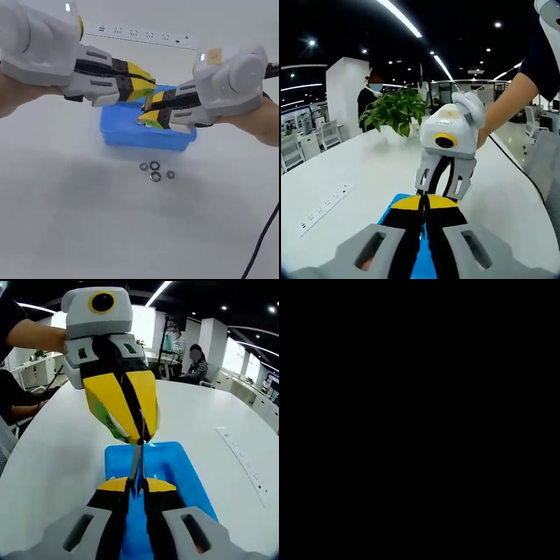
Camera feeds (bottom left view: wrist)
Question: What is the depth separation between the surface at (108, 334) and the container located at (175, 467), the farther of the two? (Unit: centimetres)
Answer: 7.9 centimetres.

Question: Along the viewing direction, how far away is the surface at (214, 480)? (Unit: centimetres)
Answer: Estimated at 18.9 centimetres.

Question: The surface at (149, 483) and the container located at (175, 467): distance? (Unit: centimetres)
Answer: Best guess: 11.7 centimetres.

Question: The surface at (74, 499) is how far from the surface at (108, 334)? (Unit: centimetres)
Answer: Roughly 23.0 centimetres.

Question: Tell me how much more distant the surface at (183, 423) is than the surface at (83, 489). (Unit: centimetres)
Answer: Depth difference is 18.2 centimetres.

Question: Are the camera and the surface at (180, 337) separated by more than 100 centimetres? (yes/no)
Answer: yes

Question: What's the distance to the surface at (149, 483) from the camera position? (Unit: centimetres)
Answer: Close to 9.3 centimetres.

